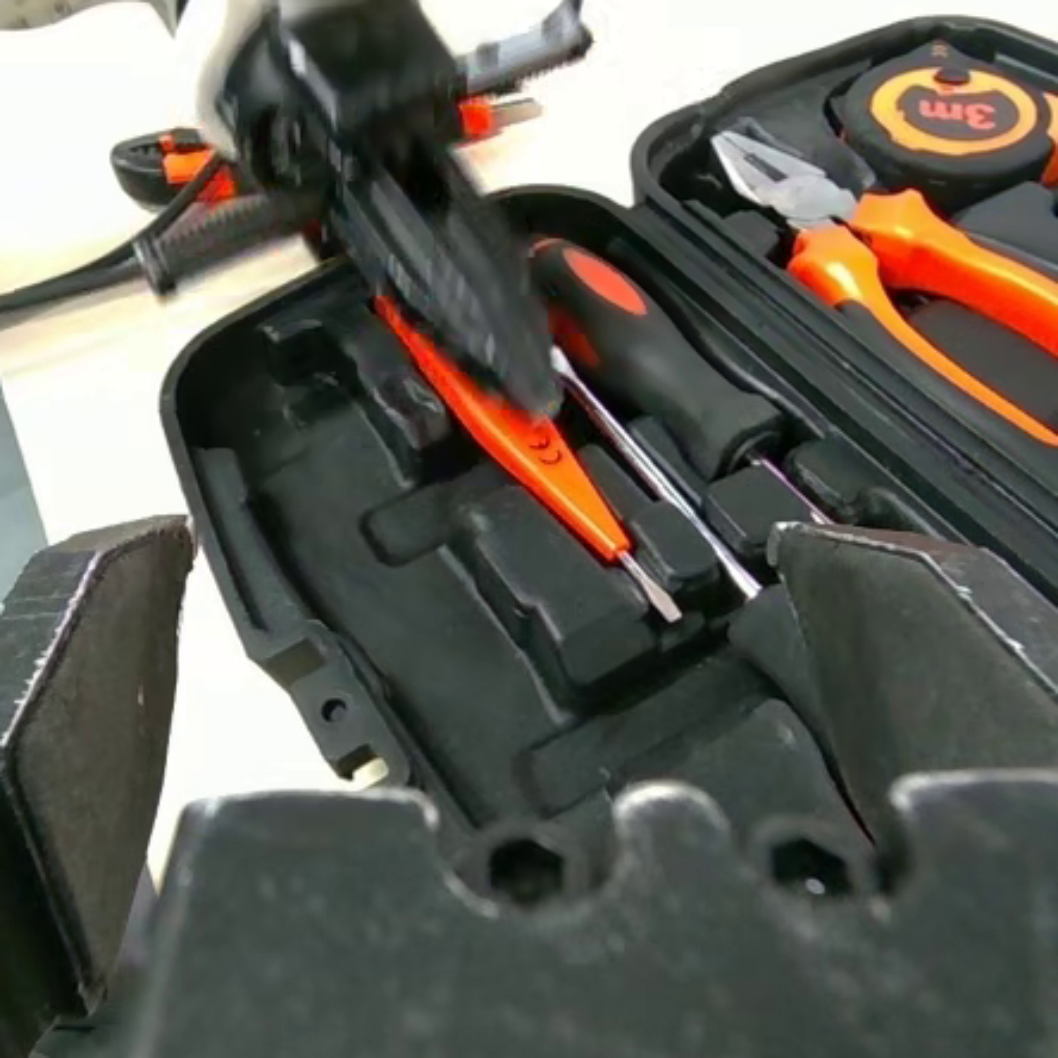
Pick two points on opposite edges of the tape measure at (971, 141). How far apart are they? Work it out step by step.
Actual size ≈ 6.0 cm
Edge pixels: (854, 86), (1054, 181)
Size in the image = √((1054 - 854)² + (181 - 86)²) = 221 px
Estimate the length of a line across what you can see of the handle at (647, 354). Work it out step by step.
Actual size ≈ 2.3 cm
Edge pixels: (610, 397), (675, 324)
Size in the image = √((675 - 610)² + (397 - 324)²) = 98 px
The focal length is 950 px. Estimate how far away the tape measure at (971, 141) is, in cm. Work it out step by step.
Distance = focal length × actual size / size in the image = 950 × 6.0 / 221 = 25.8 cm
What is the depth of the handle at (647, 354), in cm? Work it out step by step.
Distance = focal length × actual size / size in the image = 950 × 2.3 / 98 = 22.3 cm
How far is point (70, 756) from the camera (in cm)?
6.6
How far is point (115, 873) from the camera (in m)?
0.07
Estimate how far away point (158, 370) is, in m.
0.28
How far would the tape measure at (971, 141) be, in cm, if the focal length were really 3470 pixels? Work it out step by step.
Distance = focal length × actual size / size in the image = 3470 × 6.0 / 221 = 94.2 cm
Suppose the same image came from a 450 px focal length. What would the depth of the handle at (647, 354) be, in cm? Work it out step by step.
Distance = focal length × actual size / size in the image = 450 × 2.3 / 98 = 10.6 cm
